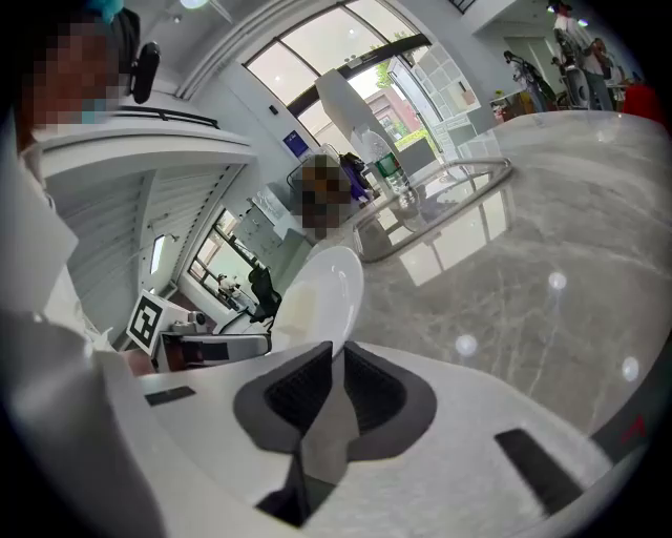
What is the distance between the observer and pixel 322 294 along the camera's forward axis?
0.196m

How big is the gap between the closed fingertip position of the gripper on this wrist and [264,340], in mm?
112

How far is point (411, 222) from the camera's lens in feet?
0.942

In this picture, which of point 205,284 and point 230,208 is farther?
point 205,284

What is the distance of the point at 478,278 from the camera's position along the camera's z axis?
12.8cm

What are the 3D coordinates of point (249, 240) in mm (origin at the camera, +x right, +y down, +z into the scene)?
(-1876, -496, 3085)

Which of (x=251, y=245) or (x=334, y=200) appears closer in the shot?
(x=334, y=200)

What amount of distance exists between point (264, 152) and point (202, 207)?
2052 mm

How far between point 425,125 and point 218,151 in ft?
13.927

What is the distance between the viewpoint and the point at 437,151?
10.027 feet

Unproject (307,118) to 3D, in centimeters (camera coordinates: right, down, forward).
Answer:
(-62.8, -294.1, 251.9)

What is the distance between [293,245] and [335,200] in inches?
44.79

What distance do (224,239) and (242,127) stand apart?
280.8 cm

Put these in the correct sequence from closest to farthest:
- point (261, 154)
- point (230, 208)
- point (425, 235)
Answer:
point (425, 235) < point (261, 154) < point (230, 208)

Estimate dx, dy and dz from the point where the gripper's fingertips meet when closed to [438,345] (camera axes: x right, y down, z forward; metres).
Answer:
(0.093, 0.017, 0.008)

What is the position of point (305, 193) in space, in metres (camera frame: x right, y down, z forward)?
(-0.596, -1.253, 2.691)

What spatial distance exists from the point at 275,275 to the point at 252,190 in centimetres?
187.4

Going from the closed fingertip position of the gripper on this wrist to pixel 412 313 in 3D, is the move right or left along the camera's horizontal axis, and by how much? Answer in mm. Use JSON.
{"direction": "right", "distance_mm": 86}

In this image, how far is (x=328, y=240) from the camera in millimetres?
587

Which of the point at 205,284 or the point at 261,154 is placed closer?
the point at 261,154

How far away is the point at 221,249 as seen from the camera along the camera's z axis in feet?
13.010

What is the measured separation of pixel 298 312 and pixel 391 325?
4.70 inches

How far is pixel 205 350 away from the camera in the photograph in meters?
0.134

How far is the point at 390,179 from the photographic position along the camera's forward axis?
0.432m

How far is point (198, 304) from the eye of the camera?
15.908 ft

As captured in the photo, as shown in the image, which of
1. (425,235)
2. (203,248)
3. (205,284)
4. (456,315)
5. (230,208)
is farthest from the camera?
(205,284)

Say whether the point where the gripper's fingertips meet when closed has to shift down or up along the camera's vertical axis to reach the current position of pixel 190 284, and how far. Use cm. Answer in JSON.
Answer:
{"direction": "down", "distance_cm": 68.5}
